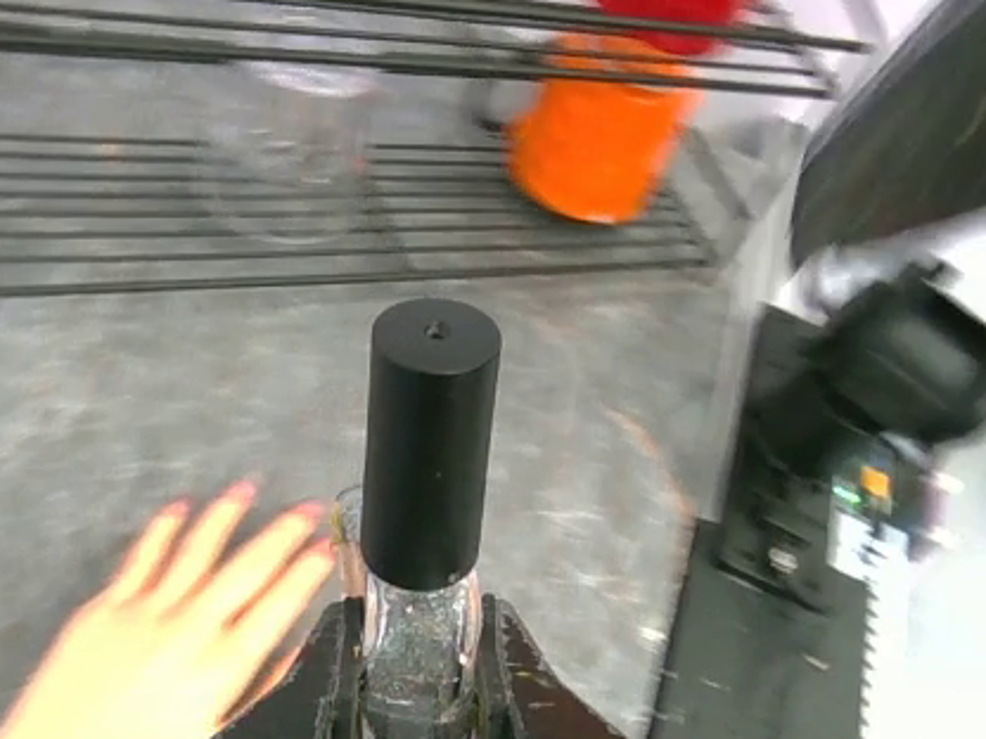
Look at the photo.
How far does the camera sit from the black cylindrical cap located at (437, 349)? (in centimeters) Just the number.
10.1
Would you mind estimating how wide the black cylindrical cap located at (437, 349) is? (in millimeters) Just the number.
15
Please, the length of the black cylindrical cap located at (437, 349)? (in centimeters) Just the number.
3.6
